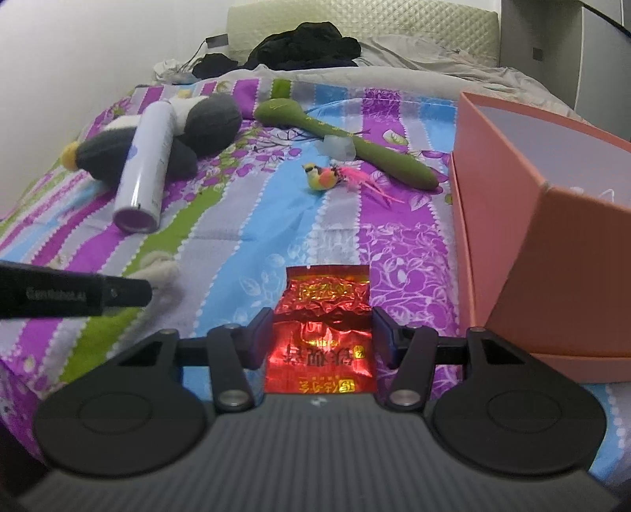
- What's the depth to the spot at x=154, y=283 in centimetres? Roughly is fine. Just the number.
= 20
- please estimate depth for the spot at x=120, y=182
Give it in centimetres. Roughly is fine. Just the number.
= 29
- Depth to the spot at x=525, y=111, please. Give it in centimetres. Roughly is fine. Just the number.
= 28
